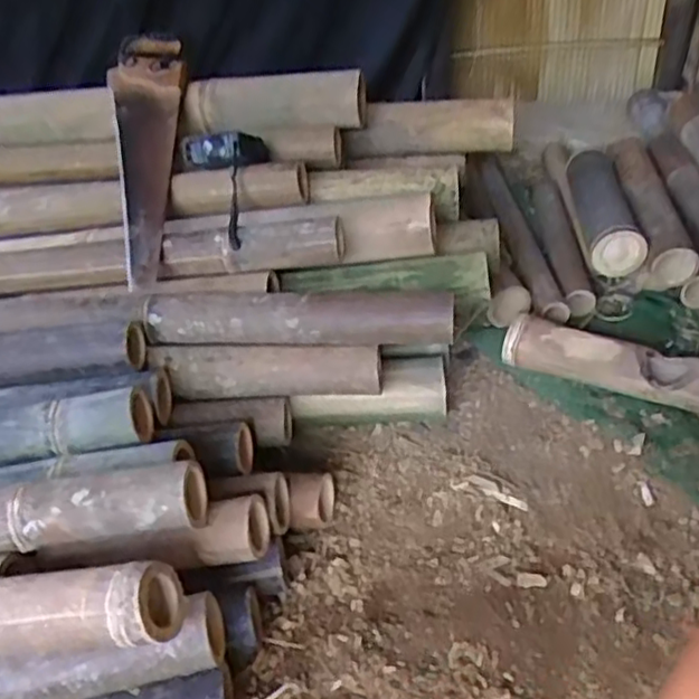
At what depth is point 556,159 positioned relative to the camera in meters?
1.369

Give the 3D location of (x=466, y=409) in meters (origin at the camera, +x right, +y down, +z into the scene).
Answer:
(0.150, 0.077, 0.922)

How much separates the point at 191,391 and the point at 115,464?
19.2 centimetres

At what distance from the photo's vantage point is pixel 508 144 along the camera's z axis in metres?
1.076

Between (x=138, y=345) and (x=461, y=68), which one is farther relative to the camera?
(x=461, y=68)

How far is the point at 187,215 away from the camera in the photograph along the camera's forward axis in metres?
0.932

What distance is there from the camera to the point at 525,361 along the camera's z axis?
927 millimetres

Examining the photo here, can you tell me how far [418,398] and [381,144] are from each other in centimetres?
46.3

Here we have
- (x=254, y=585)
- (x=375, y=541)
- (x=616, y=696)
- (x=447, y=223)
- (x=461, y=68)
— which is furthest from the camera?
(x=461, y=68)

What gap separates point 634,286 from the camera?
1051 mm

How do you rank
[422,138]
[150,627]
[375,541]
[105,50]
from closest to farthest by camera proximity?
[150,627] → [375,541] → [422,138] → [105,50]

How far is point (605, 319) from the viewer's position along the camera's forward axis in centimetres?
102.5

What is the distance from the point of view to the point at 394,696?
652 mm

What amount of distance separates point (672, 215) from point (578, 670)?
67.6 centimetres

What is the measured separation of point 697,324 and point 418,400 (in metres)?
0.438

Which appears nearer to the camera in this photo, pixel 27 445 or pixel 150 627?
pixel 150 627

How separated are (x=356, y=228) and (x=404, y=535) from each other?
0.374 metres

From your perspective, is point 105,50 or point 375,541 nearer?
point 375,541

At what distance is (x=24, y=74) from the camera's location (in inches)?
63.53

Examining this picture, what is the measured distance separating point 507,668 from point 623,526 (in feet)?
0.694

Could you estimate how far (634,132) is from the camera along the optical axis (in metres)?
1.427

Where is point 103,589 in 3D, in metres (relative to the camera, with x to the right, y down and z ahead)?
(-0.183, 0.179, 0.542)

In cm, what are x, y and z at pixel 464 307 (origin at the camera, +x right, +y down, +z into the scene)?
(14.4, -5.3, 90.2)
